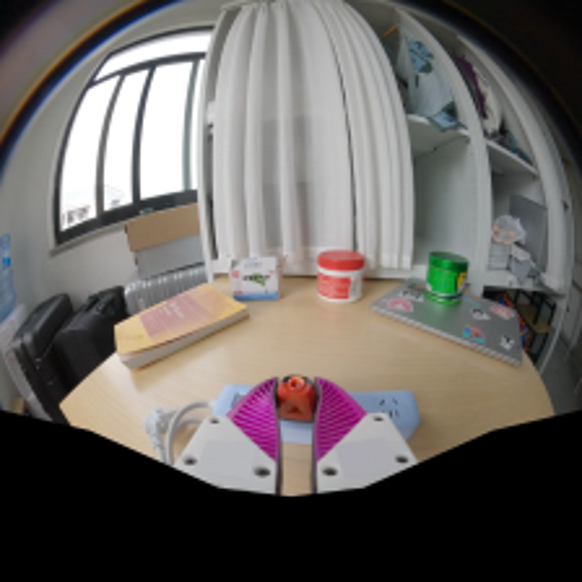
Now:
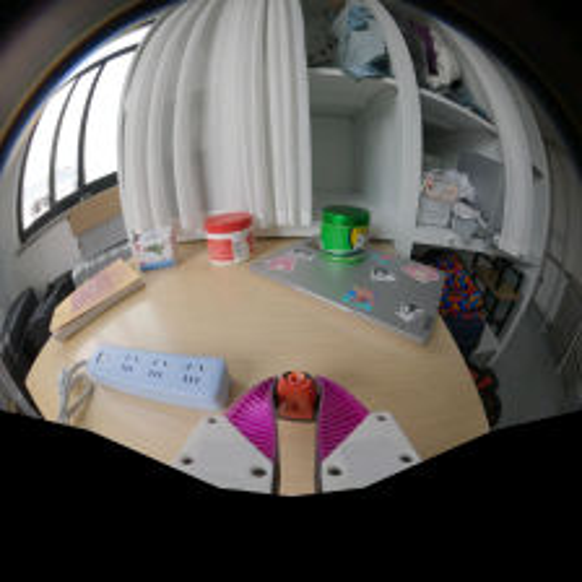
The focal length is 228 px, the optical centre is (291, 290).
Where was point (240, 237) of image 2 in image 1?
[357, 276]
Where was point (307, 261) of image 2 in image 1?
[419, 302]
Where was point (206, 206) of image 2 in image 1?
[307, 241]
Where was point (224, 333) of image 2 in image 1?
[376, 370]
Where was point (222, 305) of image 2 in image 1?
[357, 342]
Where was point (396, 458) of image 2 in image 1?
on the gripper
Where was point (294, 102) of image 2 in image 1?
[400, 148]
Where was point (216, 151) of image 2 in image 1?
[321, 186]
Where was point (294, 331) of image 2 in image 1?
[436, 364]
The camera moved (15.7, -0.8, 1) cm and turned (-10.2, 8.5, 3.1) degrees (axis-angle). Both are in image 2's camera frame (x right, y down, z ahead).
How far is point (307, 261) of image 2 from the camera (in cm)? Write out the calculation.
Match in image 1: (419, 302)
Lens distortion: too large to triangulate
Depth ≈ 40.9 cm
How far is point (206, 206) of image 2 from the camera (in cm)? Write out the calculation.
Match in image 1: (307, 241)
Lens distortion: too large to triangulate
Depth ≈ 50.4 cm
